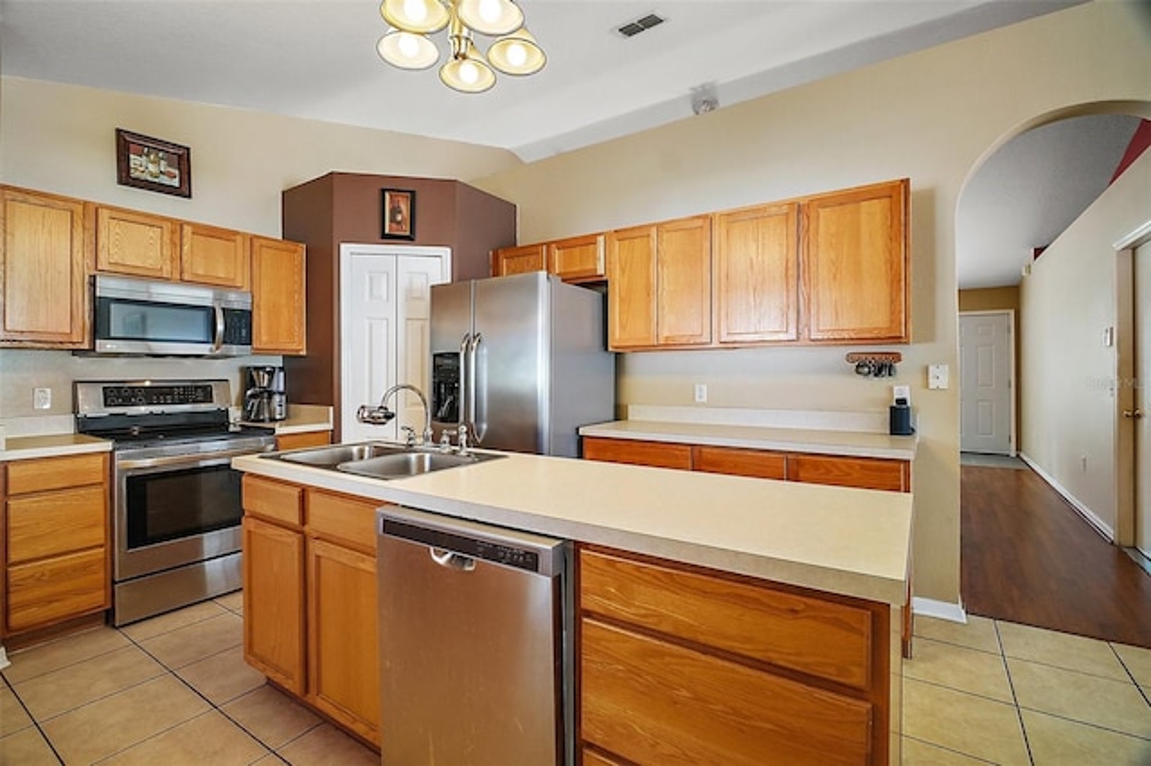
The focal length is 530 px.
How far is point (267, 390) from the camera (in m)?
3.69
